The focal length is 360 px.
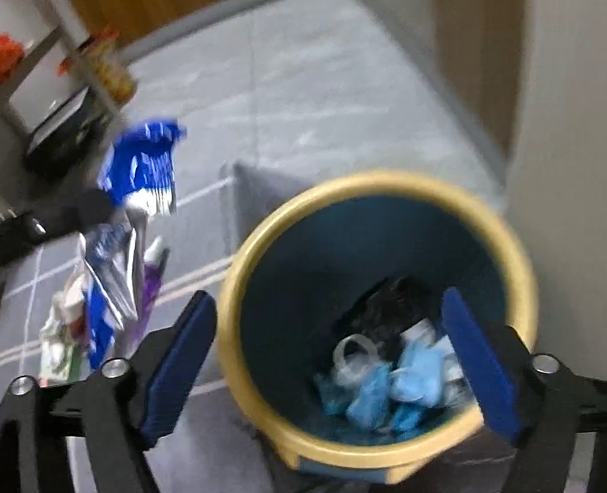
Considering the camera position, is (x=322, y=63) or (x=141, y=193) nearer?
(x=141, y=193)

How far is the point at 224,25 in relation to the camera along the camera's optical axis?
1369mm

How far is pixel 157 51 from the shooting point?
1.454 metres

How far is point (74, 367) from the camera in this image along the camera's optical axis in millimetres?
358

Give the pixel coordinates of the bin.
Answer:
[378, 452]

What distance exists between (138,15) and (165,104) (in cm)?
67.0

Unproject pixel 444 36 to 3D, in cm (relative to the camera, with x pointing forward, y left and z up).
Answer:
(52.3, -24.7, 36.7)

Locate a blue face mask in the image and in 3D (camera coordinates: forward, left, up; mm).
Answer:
(410, 379), at (386, -120, -157)

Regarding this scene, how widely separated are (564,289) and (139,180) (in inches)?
11.69

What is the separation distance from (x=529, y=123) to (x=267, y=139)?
2.273ft

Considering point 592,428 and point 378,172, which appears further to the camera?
point 378,172

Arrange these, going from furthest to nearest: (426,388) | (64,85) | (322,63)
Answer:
(64,85)
(322,63)
(426,388)

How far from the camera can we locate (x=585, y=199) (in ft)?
0.563

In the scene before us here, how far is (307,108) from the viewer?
0.847 m

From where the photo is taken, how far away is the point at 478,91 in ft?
1.600

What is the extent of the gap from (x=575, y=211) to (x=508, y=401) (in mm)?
187

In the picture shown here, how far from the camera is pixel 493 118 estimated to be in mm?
472

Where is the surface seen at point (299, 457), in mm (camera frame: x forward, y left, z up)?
(228, 6, -153)

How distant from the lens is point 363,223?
14.51 inches
